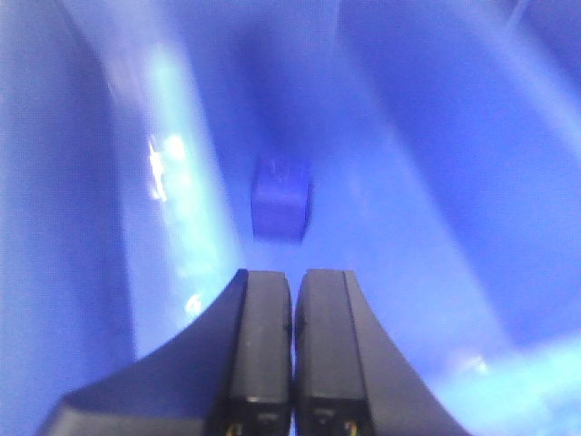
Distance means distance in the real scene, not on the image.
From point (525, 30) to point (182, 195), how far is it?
1.225 feet

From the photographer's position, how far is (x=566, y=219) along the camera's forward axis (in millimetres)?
281

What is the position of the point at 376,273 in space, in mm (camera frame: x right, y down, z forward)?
(83, 63, 383)

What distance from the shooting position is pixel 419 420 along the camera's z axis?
63 millimetres

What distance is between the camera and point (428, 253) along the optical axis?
1.283 ft

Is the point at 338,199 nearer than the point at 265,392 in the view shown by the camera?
No

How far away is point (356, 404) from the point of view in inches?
2.76

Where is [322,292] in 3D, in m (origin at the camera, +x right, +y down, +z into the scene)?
(0.010, 0.021, 0.102)

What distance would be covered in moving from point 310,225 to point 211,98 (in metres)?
0.192

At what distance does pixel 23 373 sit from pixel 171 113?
0.297 metres

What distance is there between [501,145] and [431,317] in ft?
0.467

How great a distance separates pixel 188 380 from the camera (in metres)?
0.068

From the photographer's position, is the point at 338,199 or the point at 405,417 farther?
the point at 338,199

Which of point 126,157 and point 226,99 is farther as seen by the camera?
point 226,99

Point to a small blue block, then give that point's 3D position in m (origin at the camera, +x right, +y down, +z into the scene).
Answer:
(282,197), at (0.003, -0.002, 0.343)

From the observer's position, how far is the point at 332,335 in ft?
0.285

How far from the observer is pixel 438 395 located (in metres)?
0.214

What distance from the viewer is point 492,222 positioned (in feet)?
1.139
